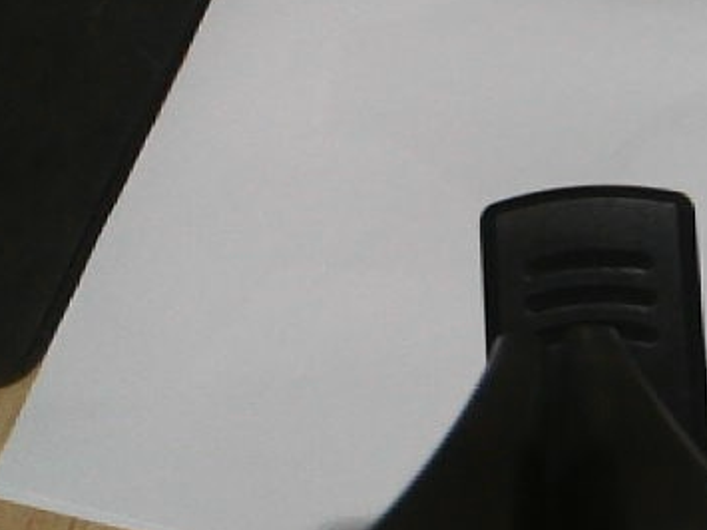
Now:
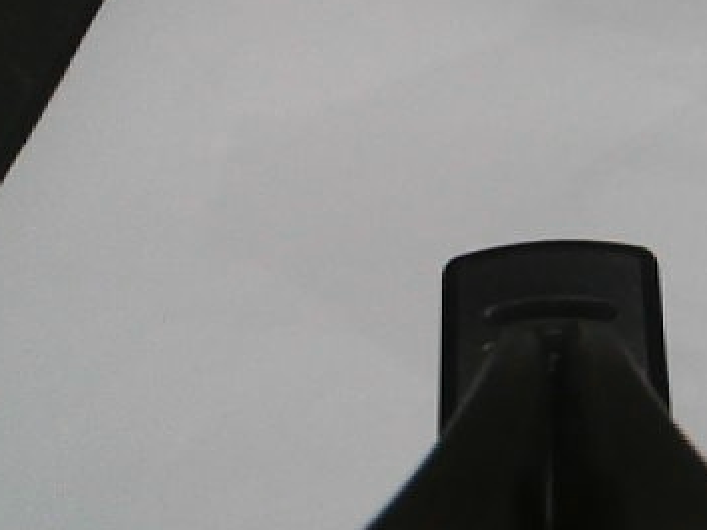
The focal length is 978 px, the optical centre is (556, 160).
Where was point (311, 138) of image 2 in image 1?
[396, 110]
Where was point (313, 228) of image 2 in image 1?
[400, 186]
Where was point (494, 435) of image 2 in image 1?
on the gripper
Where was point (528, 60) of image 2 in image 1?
[581, 39]
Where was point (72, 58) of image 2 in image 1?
[191, 44]
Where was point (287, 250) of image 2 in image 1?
[379, 205]
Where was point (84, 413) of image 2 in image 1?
[219, 340]
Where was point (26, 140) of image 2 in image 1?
[158, 115]
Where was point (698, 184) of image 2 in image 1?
out of view
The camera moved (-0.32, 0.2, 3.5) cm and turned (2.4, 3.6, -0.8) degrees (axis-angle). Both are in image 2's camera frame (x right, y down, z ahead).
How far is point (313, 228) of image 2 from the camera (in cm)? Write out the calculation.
In image 1: (400, 186)
Lens distortion: small
Corrected for the turn = (400, 186) rotated by (-2.4, -3.6, 0.8) degrees = (335, 225)
Parallax in x = 335 − 313 = 22 px
Pixels from centre = 335 − 556 = -221 px
Depth = (focal length × move right − pixels from centre × move ahead) / parallax = (978 × (-0.32) − (-221) × 3.5) / 22 = (-312.96 − (-773.5)) / 22 = 460.54 / 22 = 20.9 cm
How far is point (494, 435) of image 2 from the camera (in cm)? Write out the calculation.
In image 1: it moves with the camera, so can't triangulate
Depth by eye ≈ 9.0 cm
